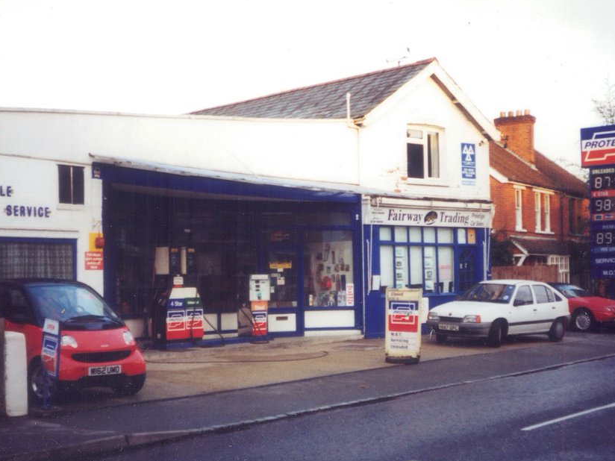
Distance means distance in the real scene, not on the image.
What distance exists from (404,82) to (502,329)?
7751mm

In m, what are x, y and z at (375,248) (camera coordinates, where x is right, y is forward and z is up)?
(1.87, 20.80, -0.49)

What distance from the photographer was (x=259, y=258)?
61.6ft

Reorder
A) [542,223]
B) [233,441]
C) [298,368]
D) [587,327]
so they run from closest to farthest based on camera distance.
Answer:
[233,441] → [298,368] → [587,327] → [542,223]

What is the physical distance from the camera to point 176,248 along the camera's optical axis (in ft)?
55.9

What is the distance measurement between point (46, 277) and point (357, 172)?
10.2 m

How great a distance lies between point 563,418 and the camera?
32.9ft

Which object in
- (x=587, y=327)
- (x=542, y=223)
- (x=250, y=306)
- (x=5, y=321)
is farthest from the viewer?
(x=542, y=223)

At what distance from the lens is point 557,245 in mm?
34458

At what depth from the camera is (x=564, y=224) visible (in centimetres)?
3696

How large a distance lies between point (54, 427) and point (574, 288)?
21.1 meters

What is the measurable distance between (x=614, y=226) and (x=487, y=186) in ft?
17.3

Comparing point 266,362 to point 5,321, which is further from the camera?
point 266,362

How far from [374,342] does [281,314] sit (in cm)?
256

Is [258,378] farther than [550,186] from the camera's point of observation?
No

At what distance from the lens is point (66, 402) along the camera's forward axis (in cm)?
1086

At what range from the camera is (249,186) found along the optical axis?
54.7 ft

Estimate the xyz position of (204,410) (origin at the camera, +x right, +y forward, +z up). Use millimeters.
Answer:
(-1436, 10432, -2520)

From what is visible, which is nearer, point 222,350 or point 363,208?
point 222,350

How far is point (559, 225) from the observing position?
3639 cm

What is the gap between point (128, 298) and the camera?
1665 cm

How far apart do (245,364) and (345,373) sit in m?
2.16

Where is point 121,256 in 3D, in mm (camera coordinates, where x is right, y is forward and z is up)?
(-4076, 16348, -579)
